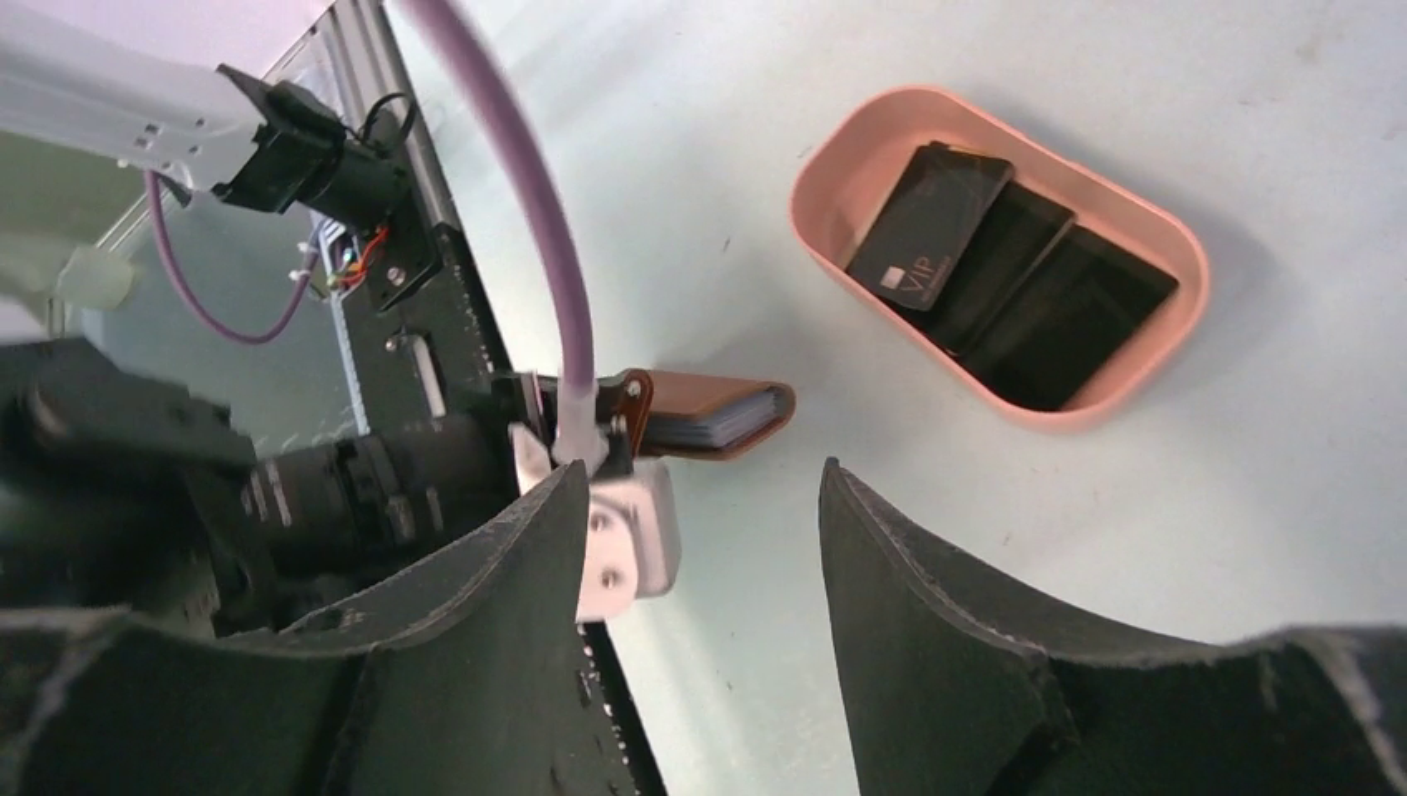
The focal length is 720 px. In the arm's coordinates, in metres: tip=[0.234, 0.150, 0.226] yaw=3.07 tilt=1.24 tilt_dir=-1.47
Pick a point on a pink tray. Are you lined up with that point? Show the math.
Pink tray: at (911, 116)
Going straight down, the gripper lands at: (912, 561)
Error right in the image ≈ 0.024 m
Error up in the image ≈ 0.221 m
Image right, in the arm's axes = (cos(yaw), sin(yaw)) = (cos(3.07), sin(3.07)) = (-0.997, 0.072)
Image up, in the arm's axes = (-sin(yaw), cos(yaw)) = (-0.072, -0.997)
Move = error right · image right + error up · image up = 0.024 · (-0.997, 0.072) + 0.221 · (-0.072, -0.997) = (-0.040, -0.219) m
Target = tip + move = (0.234, 0.150) + (-0.040, -0.219) = (0.194, -0.069) m
Length of the move = √((-0.040)² + (-0.219)²) = 0.223 m
Lined up (within 0.02 m)? 0.223 ≥ 0.02, so no
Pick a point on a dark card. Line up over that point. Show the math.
Dark card: at (949, 186)
Going straight down, the gripper lands at: (912, 561)
Error right in the image ≈ 0.037 m
Error up in the image ≈ 0.183 m
Image right, in the arm's axes = (cos(yaw), sin(yaw)) = (cos(3.07), sin(3.07)) = (-0.997, 0.072)
Image up, in the arm's axes = (-sin(yaw), cos(yaw)) = (-0.072, -0.997)
Move = error right · image right + error up · image up = 0.037 · (-0.997, 0.072) + 0.183 · (-0.072, -0.997) = (-0.050, -0.180) m
Target = tip + move = (0.234, 0.150) + (-0.050, -0.180) = (0.184, -0.030) m
Length of the move = √((-0.050)² + (-0.180)²) = 0.187 m
Lined up before the move (within 0.02 m)? 0.187 ≥ 0.02, so no
